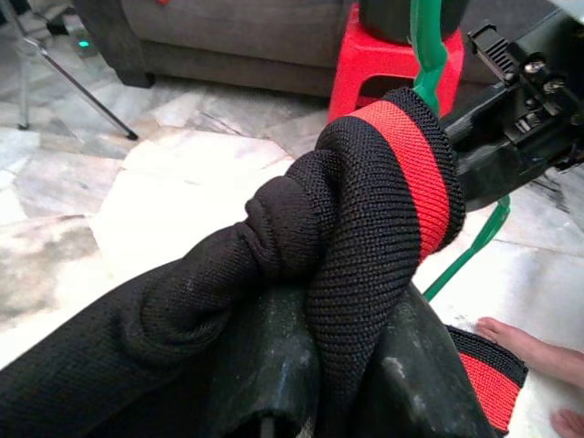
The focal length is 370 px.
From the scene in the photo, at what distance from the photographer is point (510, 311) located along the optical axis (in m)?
0.89

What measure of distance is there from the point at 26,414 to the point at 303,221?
0.208ft

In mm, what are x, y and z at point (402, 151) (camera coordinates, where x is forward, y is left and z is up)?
(69, -21, 13)

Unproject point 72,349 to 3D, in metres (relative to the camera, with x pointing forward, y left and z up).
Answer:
(0.067, 0.040, -0.024)

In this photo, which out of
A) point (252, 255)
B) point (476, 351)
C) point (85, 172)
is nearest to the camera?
point (252, 255)

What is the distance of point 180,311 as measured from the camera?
65 mm

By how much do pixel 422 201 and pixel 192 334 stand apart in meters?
0.05

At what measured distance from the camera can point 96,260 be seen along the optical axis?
926 millimetres

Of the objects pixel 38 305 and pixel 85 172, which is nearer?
pixel 38 305

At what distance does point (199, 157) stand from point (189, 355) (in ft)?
3.75

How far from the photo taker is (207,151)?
1.17 m

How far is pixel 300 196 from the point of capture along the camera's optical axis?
0.07 meters

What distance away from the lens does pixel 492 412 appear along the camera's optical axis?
9.8 centimetres

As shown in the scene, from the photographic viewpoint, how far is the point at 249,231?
0.225 ft

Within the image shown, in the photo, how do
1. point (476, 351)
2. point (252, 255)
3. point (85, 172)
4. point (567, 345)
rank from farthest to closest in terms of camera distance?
point (85, 172) → point (567, 345) → point (476, 351) → point (252, 255)

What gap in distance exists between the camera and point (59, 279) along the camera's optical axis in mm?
893

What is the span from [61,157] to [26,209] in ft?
0.67

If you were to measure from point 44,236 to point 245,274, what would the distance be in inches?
43.47

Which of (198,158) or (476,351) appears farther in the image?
(198,158)

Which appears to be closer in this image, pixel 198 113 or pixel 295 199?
pixel 295 199

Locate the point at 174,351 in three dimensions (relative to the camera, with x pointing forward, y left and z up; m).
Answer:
(0.066, 0.021, -0.024)

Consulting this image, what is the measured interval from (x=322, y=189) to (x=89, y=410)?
0.192ft

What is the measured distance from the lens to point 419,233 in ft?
0.20
